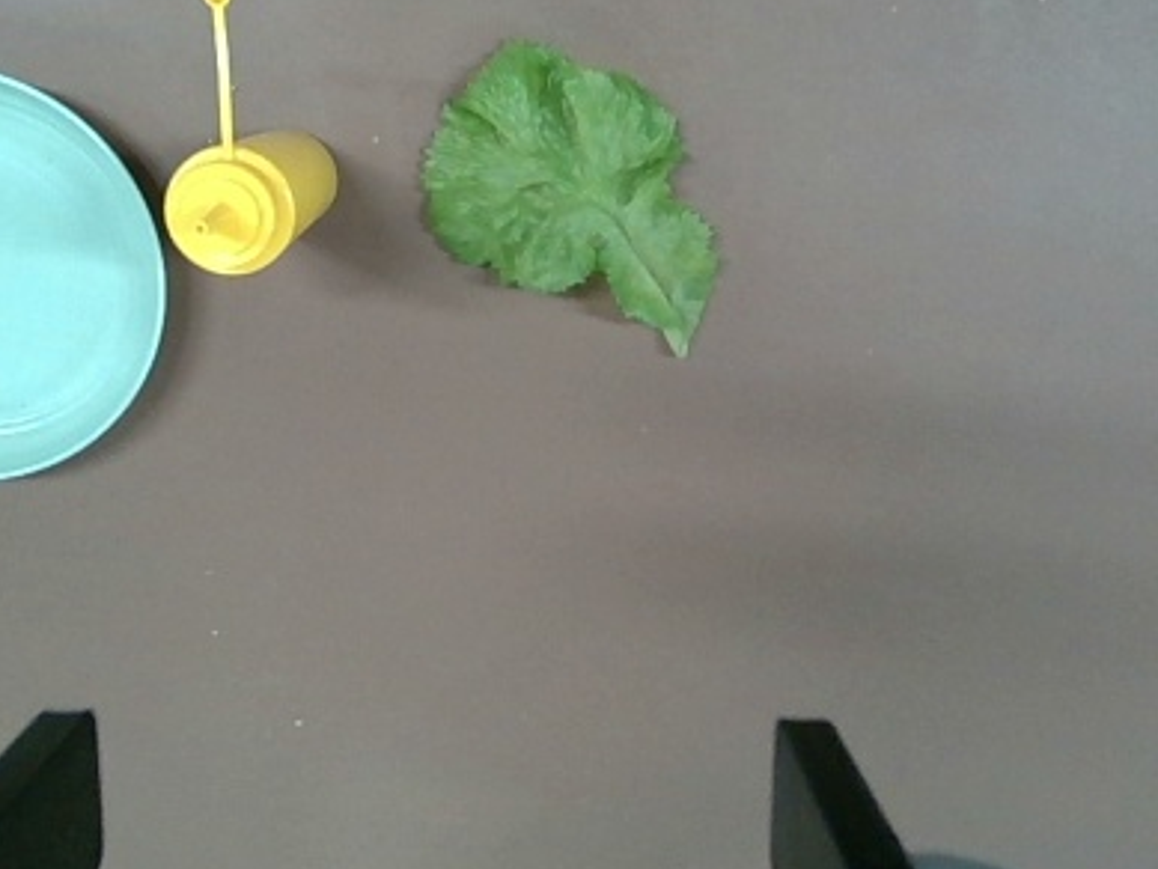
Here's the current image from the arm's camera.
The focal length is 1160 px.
> Which border of the image, left or right, is nearer to the yellow squeeze bottle located at column 251, row 197?
left
> If this photo were rotated a full 360 degrees, would the ruffled green lettuce leaf end up to the left or right of the yellow squeeze bottle located at column 251, row 197?
right
